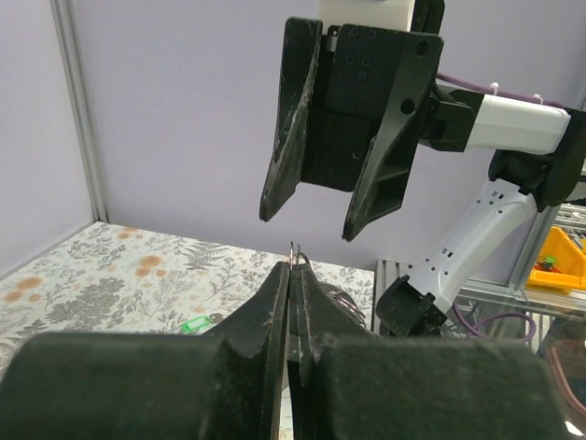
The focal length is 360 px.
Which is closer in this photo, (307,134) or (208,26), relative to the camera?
(307,134)

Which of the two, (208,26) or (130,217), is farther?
(130,217)

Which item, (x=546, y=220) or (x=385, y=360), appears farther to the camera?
(x=546, y=220)

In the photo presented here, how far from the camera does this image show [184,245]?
85.3 centimetres

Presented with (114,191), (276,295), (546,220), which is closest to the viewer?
(276,295)

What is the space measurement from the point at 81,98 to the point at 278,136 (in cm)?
83.0

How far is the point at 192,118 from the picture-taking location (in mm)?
813

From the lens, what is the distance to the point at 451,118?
1.033 feet

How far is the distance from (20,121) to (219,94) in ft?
1.30

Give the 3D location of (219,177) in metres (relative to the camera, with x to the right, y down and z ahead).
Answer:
(-0.172, -0.098, 0.858)

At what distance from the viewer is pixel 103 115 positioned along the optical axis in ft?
2.82

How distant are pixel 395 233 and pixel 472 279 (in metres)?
0.20

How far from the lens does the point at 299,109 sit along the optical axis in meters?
0.20

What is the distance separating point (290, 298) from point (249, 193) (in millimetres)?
765

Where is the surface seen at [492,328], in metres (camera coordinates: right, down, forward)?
(0.386, 0.210, 0.688)

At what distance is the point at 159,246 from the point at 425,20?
73.4cm

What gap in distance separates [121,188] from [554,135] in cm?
90.7

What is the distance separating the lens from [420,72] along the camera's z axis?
194 millimetres

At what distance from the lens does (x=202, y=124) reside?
0.81 metres

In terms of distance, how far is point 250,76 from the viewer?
74.7 cm

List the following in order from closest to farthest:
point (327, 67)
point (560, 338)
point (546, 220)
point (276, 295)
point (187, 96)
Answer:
1. point (276, 295)
2. point (327, 67)
3. point (560, 338)
4. point (546, 220)
5. point (187, 96)

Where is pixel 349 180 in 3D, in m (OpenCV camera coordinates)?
(0.038, -0.026, 0.243)

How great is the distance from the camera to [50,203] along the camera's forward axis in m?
0.82
